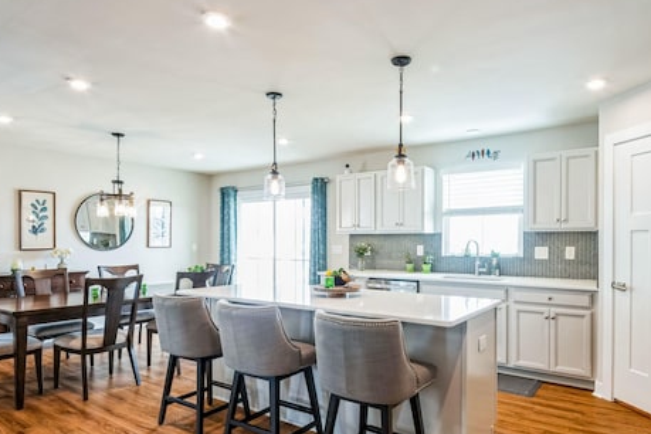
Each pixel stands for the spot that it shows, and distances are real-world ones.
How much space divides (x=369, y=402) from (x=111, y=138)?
444 centimetres

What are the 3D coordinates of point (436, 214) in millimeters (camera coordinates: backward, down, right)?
(-5392, -21, 1317)

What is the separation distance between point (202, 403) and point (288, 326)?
2.47 ft

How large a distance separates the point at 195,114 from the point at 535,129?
3.42m

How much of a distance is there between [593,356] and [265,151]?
4.27 metres

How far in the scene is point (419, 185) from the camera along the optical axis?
5.24 meters

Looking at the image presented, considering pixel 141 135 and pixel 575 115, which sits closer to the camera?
pixel 575 115

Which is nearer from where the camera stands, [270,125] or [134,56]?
[134,56]

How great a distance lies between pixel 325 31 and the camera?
103 inches

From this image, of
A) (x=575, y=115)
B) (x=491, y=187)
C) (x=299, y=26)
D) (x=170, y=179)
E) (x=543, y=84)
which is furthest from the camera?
(x=170, y=179)

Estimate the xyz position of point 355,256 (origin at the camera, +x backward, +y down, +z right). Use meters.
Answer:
(-6.14, 0.53, 0.41)

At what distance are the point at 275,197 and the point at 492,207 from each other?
2697 millimetres

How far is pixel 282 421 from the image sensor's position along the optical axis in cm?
323

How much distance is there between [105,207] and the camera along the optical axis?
4.76 m

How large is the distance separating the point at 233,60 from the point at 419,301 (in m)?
1.97

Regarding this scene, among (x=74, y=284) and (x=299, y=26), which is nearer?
(x=299, y=26)

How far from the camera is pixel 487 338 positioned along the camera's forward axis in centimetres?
274

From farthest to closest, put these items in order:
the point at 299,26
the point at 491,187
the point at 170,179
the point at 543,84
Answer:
1. the point at 170,179
2. the point at 491,187
3. the point at 543,84
4. the point at 299,26

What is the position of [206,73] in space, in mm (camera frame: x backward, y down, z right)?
(-3271, -1000, -828)

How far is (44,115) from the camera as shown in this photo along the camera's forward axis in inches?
172

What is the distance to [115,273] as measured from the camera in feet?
18.5

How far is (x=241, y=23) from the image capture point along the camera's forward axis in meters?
2.53

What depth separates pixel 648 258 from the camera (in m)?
3.30
